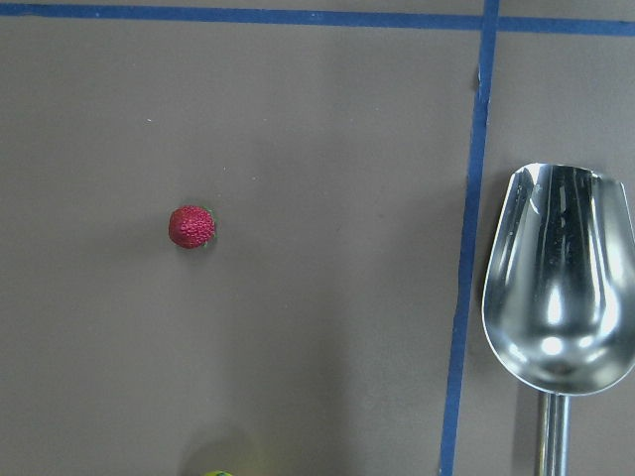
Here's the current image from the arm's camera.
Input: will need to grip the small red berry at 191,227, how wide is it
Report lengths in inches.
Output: 1.3 inches
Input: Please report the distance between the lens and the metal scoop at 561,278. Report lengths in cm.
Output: 30.1 centimeters
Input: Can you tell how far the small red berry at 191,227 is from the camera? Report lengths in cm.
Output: 32.2 centimeters
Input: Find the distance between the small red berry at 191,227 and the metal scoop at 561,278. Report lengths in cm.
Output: 25.1 centimeters
